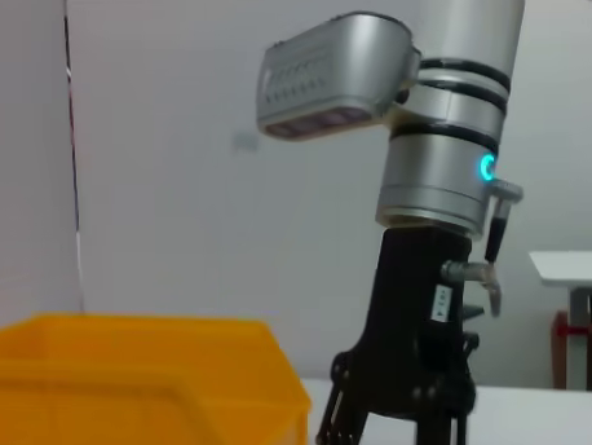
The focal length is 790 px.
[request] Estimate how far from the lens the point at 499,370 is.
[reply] 269.5 centimeters
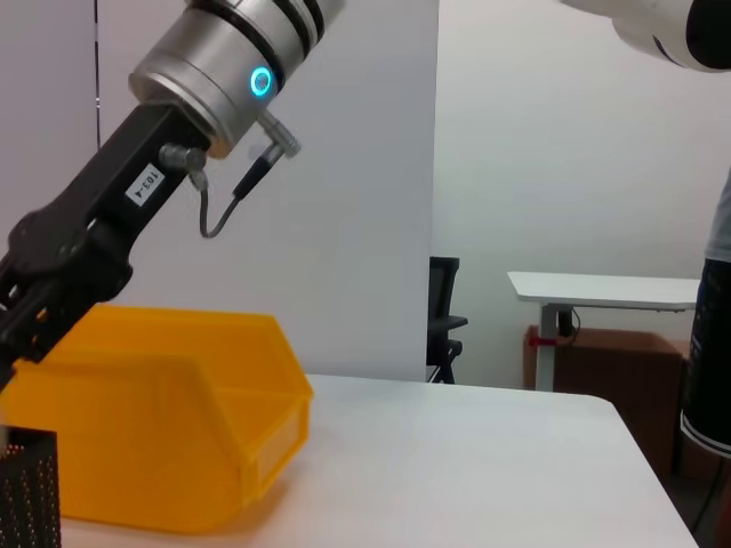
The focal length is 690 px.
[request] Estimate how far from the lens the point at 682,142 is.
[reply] 251.9 centimeters
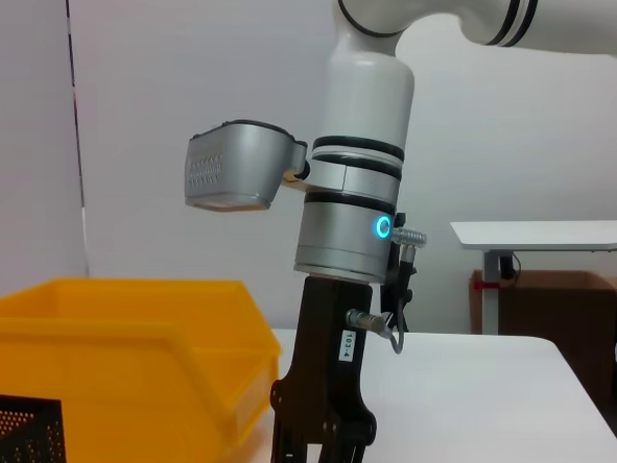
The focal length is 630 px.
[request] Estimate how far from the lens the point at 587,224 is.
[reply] 229.0 centimeters
